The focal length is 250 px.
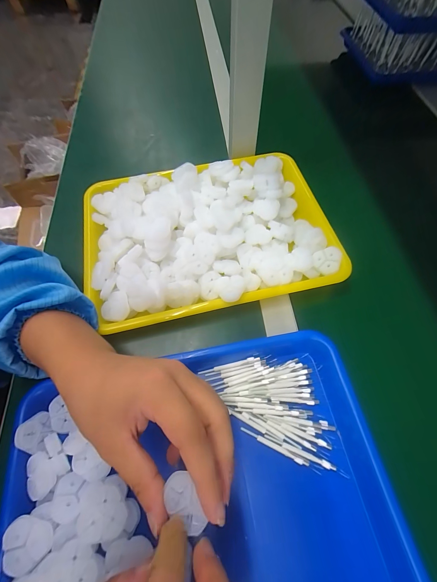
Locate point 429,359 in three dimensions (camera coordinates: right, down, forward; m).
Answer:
(0.907, 0.295, 1.088)

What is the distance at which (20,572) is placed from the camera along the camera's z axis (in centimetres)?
19.5

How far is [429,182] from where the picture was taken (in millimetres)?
802

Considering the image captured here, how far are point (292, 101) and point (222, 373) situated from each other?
104.8 cm

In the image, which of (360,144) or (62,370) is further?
(360,144)

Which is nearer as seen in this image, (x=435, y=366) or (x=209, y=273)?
(x=209, y=273)

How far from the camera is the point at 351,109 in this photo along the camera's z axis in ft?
2.191

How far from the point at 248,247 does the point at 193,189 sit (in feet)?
0.365

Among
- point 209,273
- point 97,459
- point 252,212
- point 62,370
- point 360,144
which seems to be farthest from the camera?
point 360,144

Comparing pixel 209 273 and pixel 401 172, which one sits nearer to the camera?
pixel 209 273

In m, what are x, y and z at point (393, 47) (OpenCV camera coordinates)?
(0.367, -0.512, 0.531)

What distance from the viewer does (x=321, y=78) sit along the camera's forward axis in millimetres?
799

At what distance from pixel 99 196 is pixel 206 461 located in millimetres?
367

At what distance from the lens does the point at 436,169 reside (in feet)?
2.514

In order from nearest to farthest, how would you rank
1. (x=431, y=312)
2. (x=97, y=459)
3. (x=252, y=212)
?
1. (x=97, y=459)
2. (x=252, y=212)
3. (x=431, y=312)

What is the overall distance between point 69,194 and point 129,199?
12.5cm

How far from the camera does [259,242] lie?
1.113 feet

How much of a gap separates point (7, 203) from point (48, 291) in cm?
141.9

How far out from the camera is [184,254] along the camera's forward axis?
1.045ft

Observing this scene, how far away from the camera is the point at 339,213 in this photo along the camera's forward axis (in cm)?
95.6

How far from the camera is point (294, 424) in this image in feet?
0.845

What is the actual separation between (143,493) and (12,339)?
18.3 cm

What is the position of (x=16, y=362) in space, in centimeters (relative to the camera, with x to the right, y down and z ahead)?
(-19.2, 6.8, 24.0)
